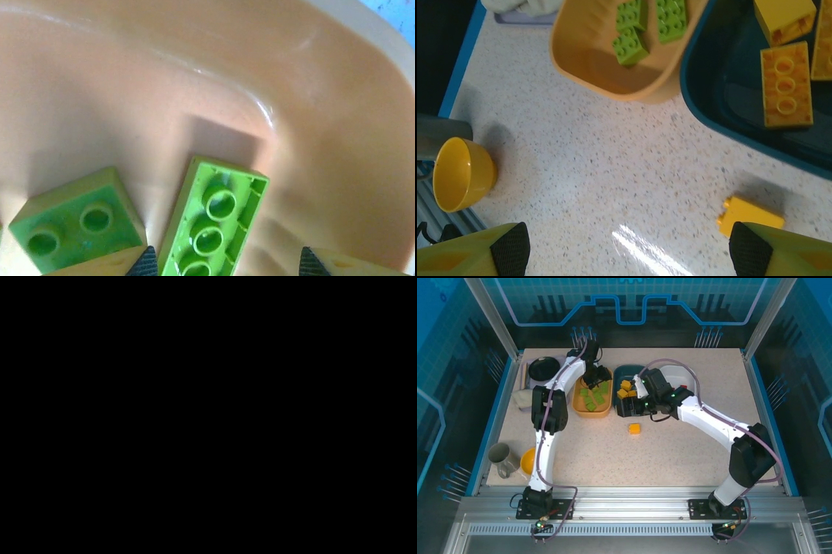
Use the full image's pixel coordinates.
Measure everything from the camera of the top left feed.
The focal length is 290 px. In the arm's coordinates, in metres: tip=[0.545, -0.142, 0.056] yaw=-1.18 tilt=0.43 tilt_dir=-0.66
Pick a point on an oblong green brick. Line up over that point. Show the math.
Oblong green brick: pixel (210, 231)
Where the gripper would land: (206, 227)
Error right in the picture ≈ 0.002 m
Error up in the picture ≈ -0.003 m
Picture right, in the arm's axes = (cos(yaw), sin(yaw)) = (cos(-1.18), sin(-1.18)) = (0.381, -0.925)
Picture up, in the arm's axes = (-sin(yaw), cos(yaw)) = (0.925, 0.381)
Move = error right × picture right + error up × picture up = 0.002 × (0.381, -0.925) + (-0.003) × (0.925, 0.381) = (-0.002, -0.003) m
New position = tip + move = (0.545, -0.142) + (-0.002, -0.003) = (0.543, -0.145) m
Length of the move = √((-0.002)² + (-0.003)²) = 0.004 m
Lined up before moving (within 0.02 m)? 0.004 < 0.02, so yes
